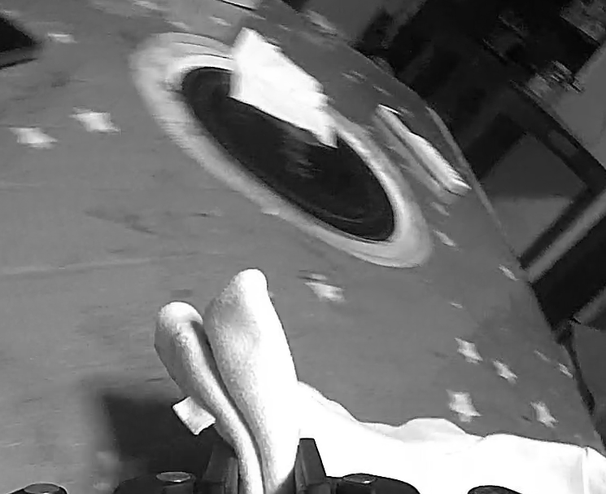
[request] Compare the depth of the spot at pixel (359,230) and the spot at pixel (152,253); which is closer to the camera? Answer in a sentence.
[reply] The nearer one is the spot at pixel (152,253).
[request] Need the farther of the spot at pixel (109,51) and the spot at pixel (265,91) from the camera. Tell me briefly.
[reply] Farther: the spot at pixel (265,91)
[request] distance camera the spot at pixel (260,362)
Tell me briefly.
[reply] 14.9 centimeters from the camera.
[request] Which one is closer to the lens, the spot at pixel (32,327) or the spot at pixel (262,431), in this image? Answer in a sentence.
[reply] The closer one is the spot at pixel (262,431).
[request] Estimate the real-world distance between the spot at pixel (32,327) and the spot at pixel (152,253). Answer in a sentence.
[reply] I'd say 9.2 centimeters.
